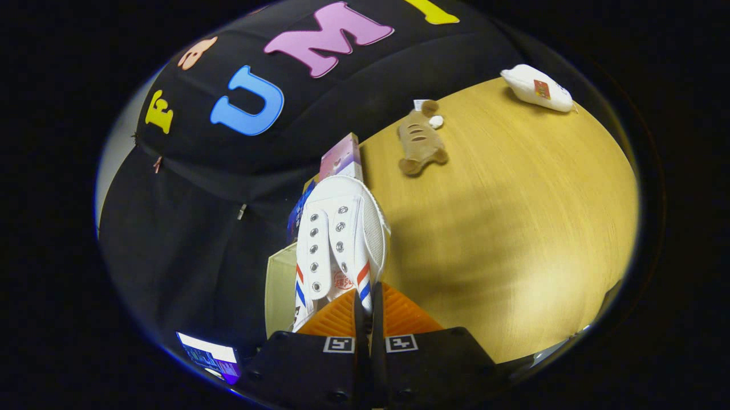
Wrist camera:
Say the depth of the brown plush toy near (x=421, y=142).
Answer: 15.4 in
Say the depth of the pale flat panel near (x=280, y=290).
Answer: 15.9 in
Say the depth of the spot at (x=425, y=90).
Answer: 20.2 in
Say the depth of the spot at (x=404, y=78).
Answer: 18.7 in
Say the depth of the spot at (x=474, y=115).
Answer: 14.9 in
Say the depth of the spot at (x=360, y=246).
Answer: 5.5 in
